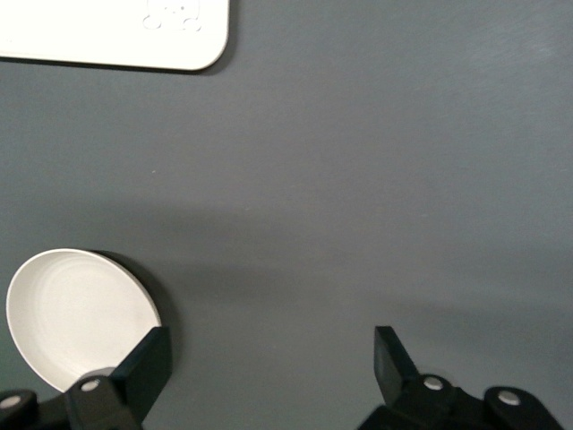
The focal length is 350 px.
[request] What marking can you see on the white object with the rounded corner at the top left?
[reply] A faint line drawing
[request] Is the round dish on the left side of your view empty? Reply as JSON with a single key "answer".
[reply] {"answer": "yes"}
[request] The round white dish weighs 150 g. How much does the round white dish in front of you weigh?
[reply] The round white dish weighs 150 g.
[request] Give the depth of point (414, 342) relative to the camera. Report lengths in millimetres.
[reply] Approximately 368 millimeters
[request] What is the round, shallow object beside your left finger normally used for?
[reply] It is normally used for holding or serving food.
